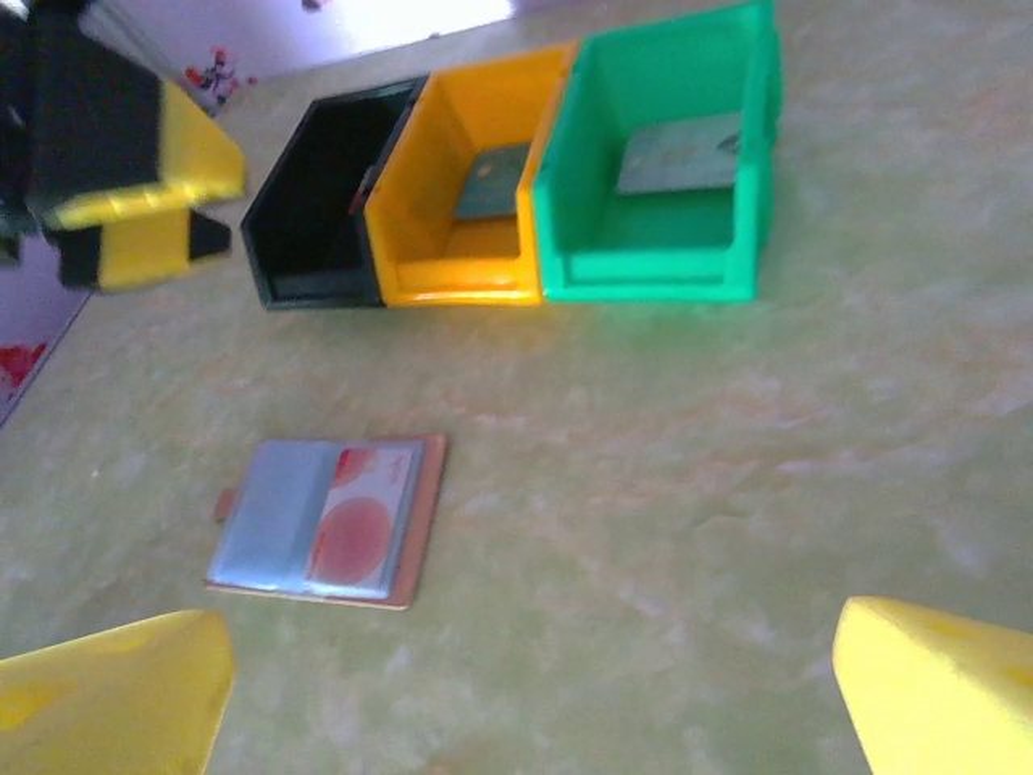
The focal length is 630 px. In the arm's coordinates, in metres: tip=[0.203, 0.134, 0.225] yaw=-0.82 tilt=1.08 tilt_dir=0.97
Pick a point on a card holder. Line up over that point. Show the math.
Card holder: pixel (325, 520)
Spot straight below the gripper: (734, 747)
Gap right in the image ≈ -0.215 m
Gap up in the image ≈ 0.130 m
Image right, in the arm's axes = (cos(yaw), sin(yaw)) = (cos(-0.82), sin(-0.82)) = (0.682, -0.731)
Image up, in the arm's axes = (-sin(yaw), cos(yaw)) = (0.731, 0.682)
Move = gap right · image right + gap up · image up = -0.215 · (0.682, -0.731) + 0.130 · (0.731, 0.682) = (-0.052, 0.246) m
Goal = tip + move = (0.203, 0.134) + (-0.052, 0.246) = (0.151, 0.380) m
Length of the move = √((-0.052)² + 0.246²) = 0.251 m
Already lined up (within 0.02 m)? 0.251 ≥ 0.02, so no
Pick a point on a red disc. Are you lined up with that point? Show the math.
Red disc: pixel (359, 523)
Spot straight below the gripper: (734, 747)
Gap right in the image ≈ -0.191 m
Gap up in the image ≈ 0.124 m
Image right, in the arm's axes = (cos(yaw), sin(yaw)) = (cos(-0.82), sin(-0.82)) = (0.682, -0.731)
Image up, in the arm's axes = (-sin(yaw), cos(yaw)) = (0.731, 0.682)
Move = gap right · image right + gap up · image up = -0.191 · (0.682, -0.731) + 0.124 · (0.731, 0.682) = (-0.040, 0.224) m
Goal = tip + move = (0.203, 0.134) + (-0.040, 0.224) = (0.163, 0.358) m
Length of the move = √((-0.040)² + 0.224²) = 0.228 m
Lined up (within 0.02 m)? 0.228 ≥ 0.02, so no
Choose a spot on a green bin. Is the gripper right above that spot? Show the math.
Green bin: pixel (654, 267)
Spot straight below the gripper: (734, 747)
Gap right in the image ≈ 0.008 m (measured in the arm's xy plane; from this camera angle, the point appears left of the landing spot)
Gap up in the image ≈ 0.227 m
Image right, in the arm's axes = (cos(yaw), sin(yaw)) = (cos(-0.82), sin(-0.82)) = (0.682, -0.731)
Image up, in the arm's axes = (-sin(yaw), cos(yaw)) = (0.731, 0.682)
Move = gap right · image right + gap up · image up = 0.008 · (0.682, -0.731) + 0.227 · (0.731, 0.682) = (0.171, 0.149) m
Goal = tip + move = (0.203, 0.134) + (0.171, 0.149) = (0.374, 0.283) m
Length of the move = √(0.171² + 0.149²) = 0.227 m
Lined up (within 0.02 m)? 0.227 ≥ 0.02, so no
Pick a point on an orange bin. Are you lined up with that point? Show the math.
Orange bin: pixel (470, 267)
Spot straight below the gripper: (734, 747)
Gap right in the image ≈ -0.101 m
Gap up in the image ≈ 0.264 m
Image right, in the arm's axes = (cos(yaw), sin(yaw)) = (cos(-0.82), sin(-0.82)) = (0.682, -0.731)
Image up, in the arm's axes = (-sin(yaw), cos(yaw)) = (0.731, 0.682)
Move = gap right · image right + gap up · image up = -0.101 · (0.682, -0.731) + 0.264 · (0.731, 0.682) = (0.124, 0.254) m
Goal = tip + move = (0.203, 0.134) + (0.124, 0.254) = (0.327, 0.388) m
Length of the move = √(0.124² + 0.254²) = 0.283 m
Lined up (within 0.02 m)? 0.283 ≥ 0.02, so no
